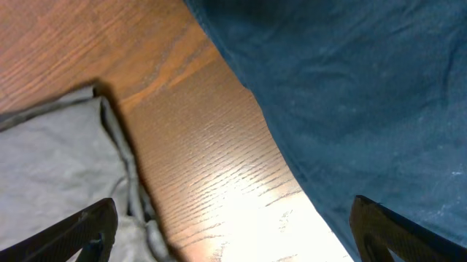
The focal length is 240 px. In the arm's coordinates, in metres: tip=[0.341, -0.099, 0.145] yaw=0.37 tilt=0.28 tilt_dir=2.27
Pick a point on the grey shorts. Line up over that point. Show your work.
Grey shorts: pixel (50, 160)
Where the gripper would land: (246, 139)
Offset right in the image ≈ -0.231 m
Offset up in the image ≈ -0.031 m
Image right, in the arm's axes = (cos(yaw), sin(yaw)) = (cos(0.37), sin(0.37)) = (0.932, 0.362)
Image up, in the arm's axes = (-sin(yaw), cos(yaw)) = (-0.362, 0.932)
Move = offset right * image right + offset up * image up = -0.231 * (0.932, 0.362) + (-0.031) * (-0.362, 0.932) = (-0.204, -0.113) m
New position = tip + move = (0.341, -0.099) + (-0.204, -0.113) = (0.137, -0.212) m
Length of the move = sqrt((-0.204)^2 + (-0.113)^2) = 0.233 m
Lined up already (within 0.02 m)? 0.233 >= 0.02, so no
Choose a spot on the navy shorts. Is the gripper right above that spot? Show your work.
Navy shorts: pixel (350, 86)
Where the gripper would land: (246, 139)
Offset right in the image ≈ 0.098 m
Offset up in the image ≈ 0.054 m
Image right, in the arm's axes = (cos(yaw), sin(yaw)) = (cos(0.37), sin(0.37)) = (0.932, 0.362)
Image up, in the arm's axes = (-sin(yaw), cos(yaw)) = (-0.362, 0.932)
Move = offset right * image right + offset up * image up = 0.098 * (0.932, 0.362) + 0.054 * (-0.362, 0.932) = (0.072, 0.086) m
New position = tip + move = (0.341, -0.099) + (0.072, 0.086) = (0.413, -0.013) m
Length of the move = sqrt(0.072^2 + 0.086^2) = 0.112 m
Lined up (within 0.02 m)? 0.112 >= 0.02, so no
